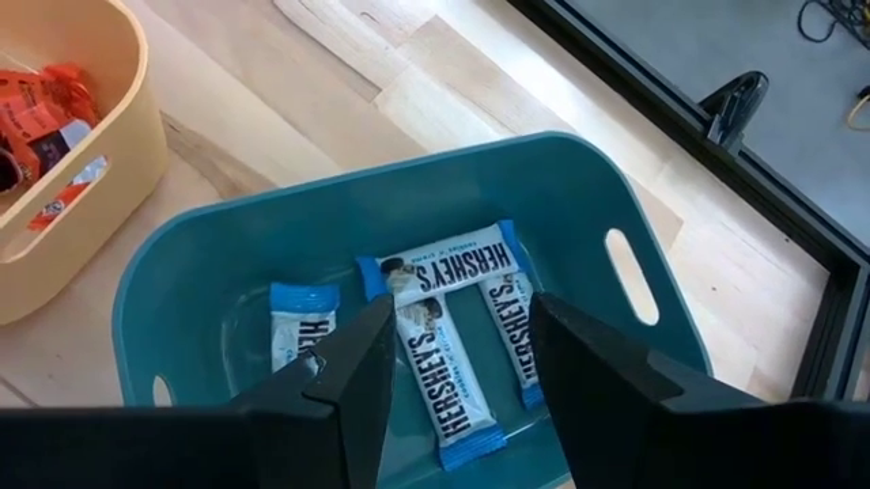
To push the yellow bin @ column 86, row 33 out of the shot without it ever being centred, should the camera turn right or left? right
After spinning the image half a turn, is the teal bin @ column 288, row 235 on the right-hand side? yes
